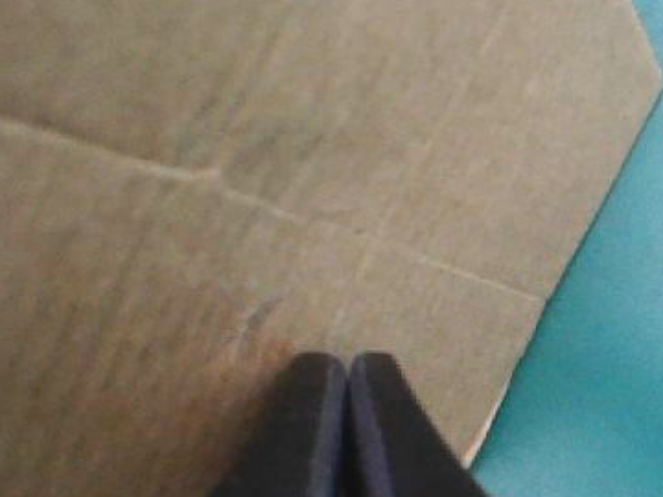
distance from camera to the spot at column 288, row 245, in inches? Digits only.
4.2
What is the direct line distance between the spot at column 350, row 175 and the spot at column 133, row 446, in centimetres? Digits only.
4.0
